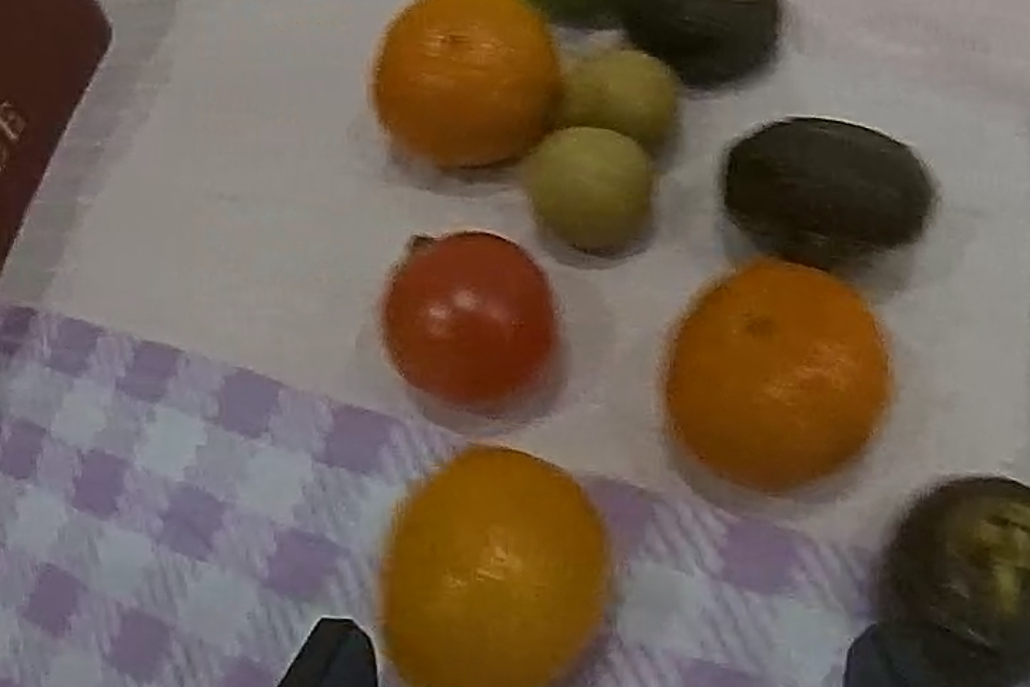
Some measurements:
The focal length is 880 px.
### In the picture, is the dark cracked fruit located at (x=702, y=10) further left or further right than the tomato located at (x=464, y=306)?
right

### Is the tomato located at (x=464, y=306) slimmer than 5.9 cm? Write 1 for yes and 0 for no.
1

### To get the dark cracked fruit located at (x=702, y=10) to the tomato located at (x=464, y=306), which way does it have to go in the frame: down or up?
down

